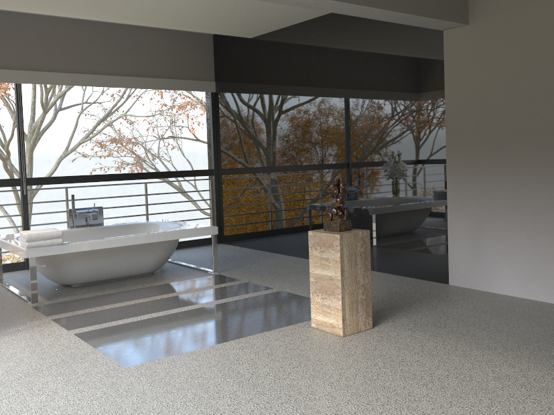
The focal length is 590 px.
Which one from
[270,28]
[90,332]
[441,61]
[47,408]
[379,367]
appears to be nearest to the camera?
[47,408]

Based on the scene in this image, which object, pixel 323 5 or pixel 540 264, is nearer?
pixel 323 5

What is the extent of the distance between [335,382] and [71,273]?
3485 millimetres

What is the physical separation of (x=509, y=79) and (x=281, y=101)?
3.08 metres

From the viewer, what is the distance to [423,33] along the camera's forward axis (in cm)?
544

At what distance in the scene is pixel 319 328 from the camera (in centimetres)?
421

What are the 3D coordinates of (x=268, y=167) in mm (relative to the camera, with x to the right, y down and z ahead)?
(-102, -518, 7564)

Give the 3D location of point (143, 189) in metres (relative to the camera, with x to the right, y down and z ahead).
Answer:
(-2.15, -0.29, 9.63)

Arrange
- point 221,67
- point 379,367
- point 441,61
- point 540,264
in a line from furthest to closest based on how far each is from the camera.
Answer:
1. point 221,67
2. point 441,61
3. point 540,264
4. point 379,367

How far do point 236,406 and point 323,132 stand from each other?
4.17 metres

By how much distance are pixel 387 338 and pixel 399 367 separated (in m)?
0.54

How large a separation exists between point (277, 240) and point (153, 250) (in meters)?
1.84

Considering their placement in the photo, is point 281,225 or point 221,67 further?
point 221,67

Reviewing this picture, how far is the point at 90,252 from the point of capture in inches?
229

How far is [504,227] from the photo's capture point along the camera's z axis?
16.2 ft

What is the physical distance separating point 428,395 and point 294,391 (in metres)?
0.68

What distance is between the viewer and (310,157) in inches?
271

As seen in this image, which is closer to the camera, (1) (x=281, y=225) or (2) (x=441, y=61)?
(2) (x=441, y=61)

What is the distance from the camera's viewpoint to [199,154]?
1053cm

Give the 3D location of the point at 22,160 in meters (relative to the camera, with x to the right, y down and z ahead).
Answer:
(-2.97, -0.55, 6.98)

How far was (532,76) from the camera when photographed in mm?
4622

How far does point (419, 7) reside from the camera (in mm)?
4651

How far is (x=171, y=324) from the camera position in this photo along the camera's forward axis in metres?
4.50
